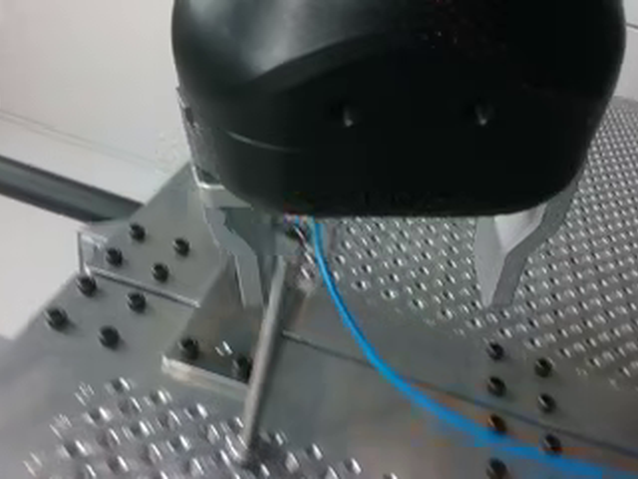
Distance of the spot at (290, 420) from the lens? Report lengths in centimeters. 30.7
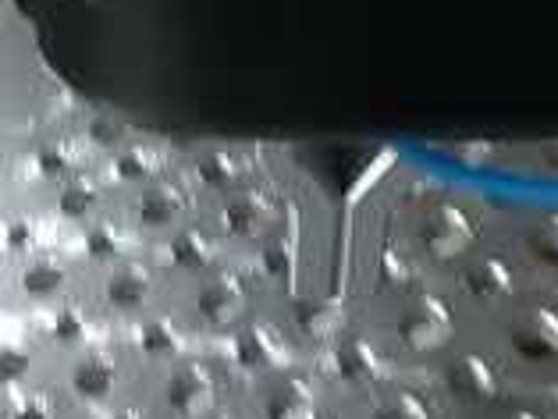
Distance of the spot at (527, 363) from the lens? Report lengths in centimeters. 18.9
